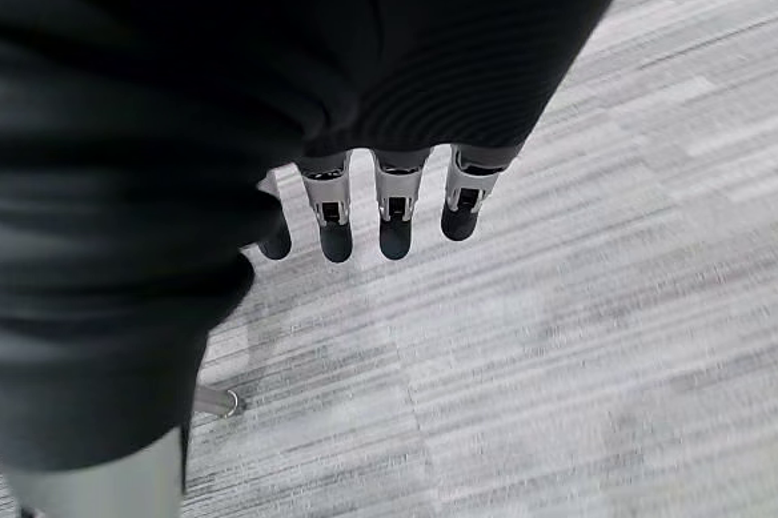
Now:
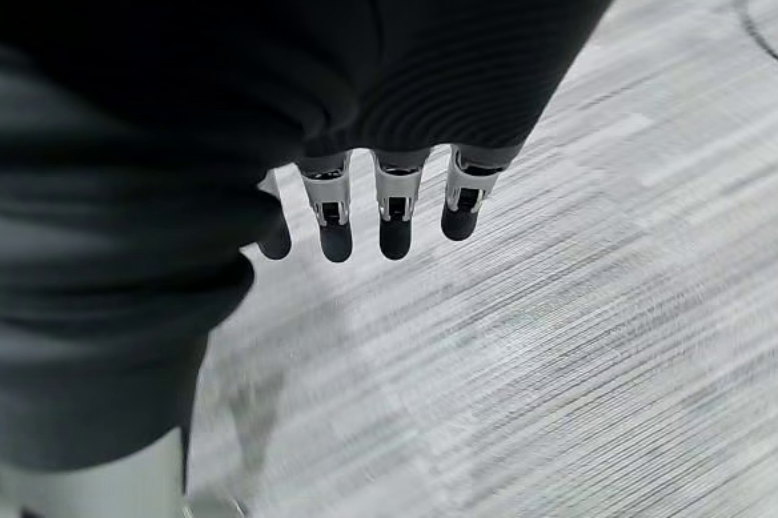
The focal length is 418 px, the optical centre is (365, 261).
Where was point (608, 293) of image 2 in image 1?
[620, 263]
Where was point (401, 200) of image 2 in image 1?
on the gripper
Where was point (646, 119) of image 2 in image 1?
[710, 83]
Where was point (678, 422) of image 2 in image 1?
[664, 400]
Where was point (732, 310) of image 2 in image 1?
[754, 298]
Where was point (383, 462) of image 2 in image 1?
[366, 386]
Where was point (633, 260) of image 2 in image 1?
[656, 232]
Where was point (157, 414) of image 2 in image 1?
on the gripper
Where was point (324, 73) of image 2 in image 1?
on the gripper
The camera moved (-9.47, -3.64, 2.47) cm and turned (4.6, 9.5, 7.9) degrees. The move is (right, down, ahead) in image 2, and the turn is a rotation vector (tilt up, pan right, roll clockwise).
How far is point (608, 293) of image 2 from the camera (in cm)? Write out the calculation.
Match in image 1: (620, 263)
Lens distortion: small
Corrected for the turn = (620, 263) rotated by (-4.6, -9.5, -7.9) degrees = (533, 267)
Shift in x = 533 − 608 = -75 px
Pixels from centre = 533 − 365 = 168 px
Depth = (focal length × move right − pixels from centre × move ahead) / shift = (418 × (-9.47) − 168 × 2.47) / (-75) = (-3958.46 − 414.96) / (-75) = -4373.42 / (-75) = 58.3 cm
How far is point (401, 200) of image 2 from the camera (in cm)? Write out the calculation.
Match in image 1: it moves with the camera, so can't triangulate
Depth ≈ 15.4 cm
